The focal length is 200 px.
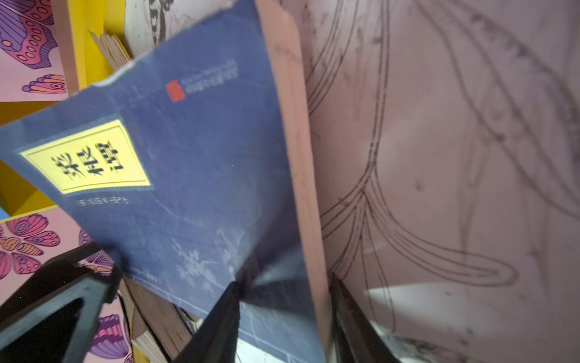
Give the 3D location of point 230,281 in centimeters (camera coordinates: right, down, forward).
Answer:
(-2.6, 4.7, 9.7)

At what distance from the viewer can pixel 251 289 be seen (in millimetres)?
90

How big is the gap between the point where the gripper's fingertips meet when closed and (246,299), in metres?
0.017

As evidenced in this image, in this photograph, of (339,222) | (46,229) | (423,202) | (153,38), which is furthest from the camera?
(46,229)

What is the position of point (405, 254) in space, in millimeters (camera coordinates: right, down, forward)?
(42, 25, 71)

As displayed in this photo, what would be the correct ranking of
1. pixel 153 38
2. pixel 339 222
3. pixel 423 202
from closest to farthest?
1. pixel 423 202
2. pixel 339 222
3. pixel 153 38

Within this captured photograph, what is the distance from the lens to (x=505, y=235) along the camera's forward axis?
5.3cm

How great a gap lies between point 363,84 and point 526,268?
6.3cm

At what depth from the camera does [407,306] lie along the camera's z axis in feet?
0.248

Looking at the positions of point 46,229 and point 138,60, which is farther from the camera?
point 46,229

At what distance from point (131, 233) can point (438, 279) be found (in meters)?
0.159

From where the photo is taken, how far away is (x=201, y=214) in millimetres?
87

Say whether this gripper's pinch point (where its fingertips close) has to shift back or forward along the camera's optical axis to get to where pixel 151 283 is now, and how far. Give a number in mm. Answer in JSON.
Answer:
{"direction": "forward", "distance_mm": 58}

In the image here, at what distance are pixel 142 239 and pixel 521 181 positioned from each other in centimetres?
16.6

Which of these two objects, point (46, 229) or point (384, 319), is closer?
point (384, 319)

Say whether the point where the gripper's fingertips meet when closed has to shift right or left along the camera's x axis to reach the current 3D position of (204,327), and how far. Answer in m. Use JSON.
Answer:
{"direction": "left", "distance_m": 0.026}

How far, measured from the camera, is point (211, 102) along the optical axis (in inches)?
2.40

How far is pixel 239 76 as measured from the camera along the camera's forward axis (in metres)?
0.054

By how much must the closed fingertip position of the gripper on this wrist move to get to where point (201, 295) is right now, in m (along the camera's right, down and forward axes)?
(-0.048, 0.014, 0.025)

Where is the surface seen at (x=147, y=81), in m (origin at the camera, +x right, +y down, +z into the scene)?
(-0.046, -0.030, 0.068)

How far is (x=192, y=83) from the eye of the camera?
0.061 m

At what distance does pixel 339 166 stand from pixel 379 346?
5.4 cm

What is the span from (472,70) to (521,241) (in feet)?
0.138

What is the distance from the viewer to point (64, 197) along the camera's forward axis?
0.142 metres

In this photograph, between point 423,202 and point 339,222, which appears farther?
point 339,222

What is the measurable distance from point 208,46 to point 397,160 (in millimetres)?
64

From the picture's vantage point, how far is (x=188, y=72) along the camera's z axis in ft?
0.197
